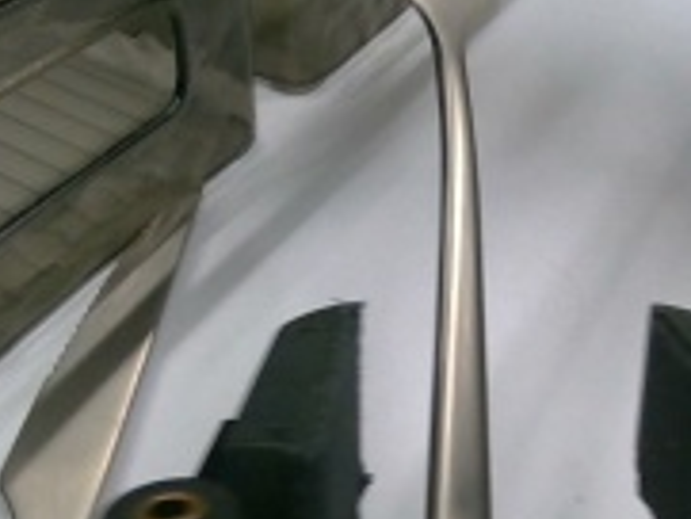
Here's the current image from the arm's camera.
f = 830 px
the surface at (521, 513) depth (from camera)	175 mm
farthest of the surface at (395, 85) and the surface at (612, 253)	The surface at (395, 85)
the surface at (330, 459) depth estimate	78 mm
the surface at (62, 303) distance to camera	211 mm
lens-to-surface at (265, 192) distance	246 mm
